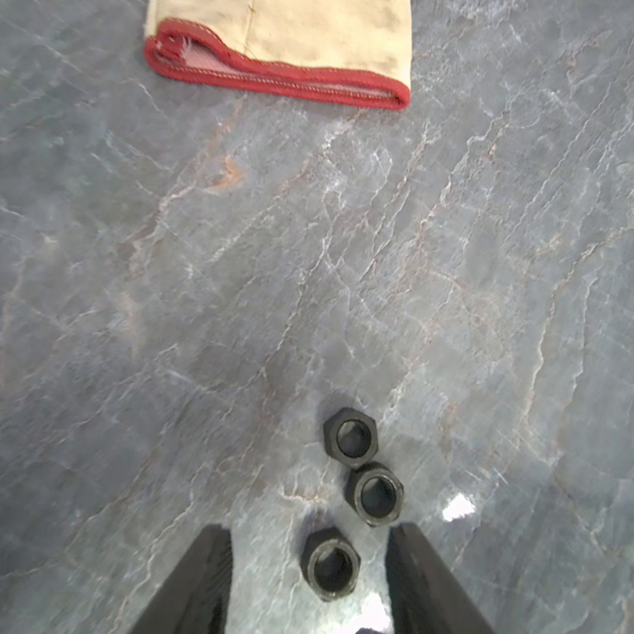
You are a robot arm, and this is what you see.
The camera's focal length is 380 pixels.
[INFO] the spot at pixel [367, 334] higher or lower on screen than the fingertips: Higher.
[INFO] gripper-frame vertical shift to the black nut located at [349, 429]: Down by 2.3 centimeters.
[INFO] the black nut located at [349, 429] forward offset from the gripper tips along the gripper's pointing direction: 6.7 centimeters.
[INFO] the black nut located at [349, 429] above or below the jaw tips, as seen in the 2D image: Above.
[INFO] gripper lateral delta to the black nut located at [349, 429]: Right by 2.0 centimeters.
